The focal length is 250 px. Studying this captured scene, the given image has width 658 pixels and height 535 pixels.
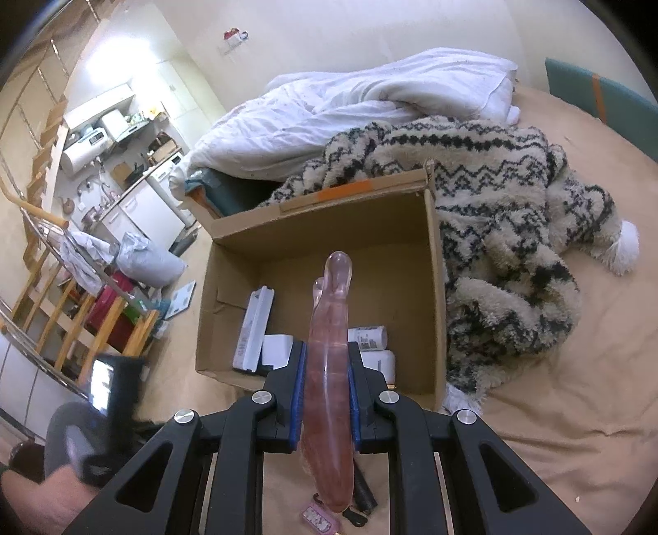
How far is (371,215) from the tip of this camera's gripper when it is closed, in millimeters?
160

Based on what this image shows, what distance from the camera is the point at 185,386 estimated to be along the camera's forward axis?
102.0 centimetres

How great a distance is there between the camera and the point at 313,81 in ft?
3.238

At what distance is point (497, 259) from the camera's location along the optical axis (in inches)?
8.93

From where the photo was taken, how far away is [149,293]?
5.819 ft

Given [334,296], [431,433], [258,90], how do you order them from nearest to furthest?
[431,433]
[334,296]
[258,90]

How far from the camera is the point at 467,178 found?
0.322 m

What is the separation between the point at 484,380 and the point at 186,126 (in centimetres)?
351.9

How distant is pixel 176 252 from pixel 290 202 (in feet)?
7.359

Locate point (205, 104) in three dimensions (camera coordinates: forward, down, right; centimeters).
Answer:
(249.7, -246.9, -167.2)

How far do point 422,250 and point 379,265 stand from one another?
0.056m

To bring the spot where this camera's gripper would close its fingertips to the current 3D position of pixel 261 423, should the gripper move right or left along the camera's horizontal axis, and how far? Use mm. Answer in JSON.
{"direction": "left", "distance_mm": 22}

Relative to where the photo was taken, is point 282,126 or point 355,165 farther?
point 282,126

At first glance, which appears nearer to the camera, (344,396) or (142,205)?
(344,396)

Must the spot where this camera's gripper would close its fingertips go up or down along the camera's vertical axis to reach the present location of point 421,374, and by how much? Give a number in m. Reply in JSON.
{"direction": "down", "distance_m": 0.057}

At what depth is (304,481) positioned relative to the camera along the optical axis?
0.724 ft

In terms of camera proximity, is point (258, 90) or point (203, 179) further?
point (258, 90)

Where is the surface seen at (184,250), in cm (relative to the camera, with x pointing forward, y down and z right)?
(217.1, -34.3, -138.8)

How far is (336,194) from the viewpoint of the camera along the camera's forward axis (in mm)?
411

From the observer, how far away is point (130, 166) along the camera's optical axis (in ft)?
6.842

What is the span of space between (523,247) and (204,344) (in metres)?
0.392

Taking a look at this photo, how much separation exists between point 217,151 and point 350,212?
0.455m

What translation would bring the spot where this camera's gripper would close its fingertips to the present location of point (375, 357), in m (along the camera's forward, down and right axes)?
(0.131, 0.041, 0.050)

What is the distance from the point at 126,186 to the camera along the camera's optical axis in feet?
6.635

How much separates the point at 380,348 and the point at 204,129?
3582 mm

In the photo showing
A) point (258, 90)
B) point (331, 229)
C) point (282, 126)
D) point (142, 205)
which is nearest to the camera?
point (331, 229)

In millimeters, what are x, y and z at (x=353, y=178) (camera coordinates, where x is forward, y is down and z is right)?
(408, -183, 45)
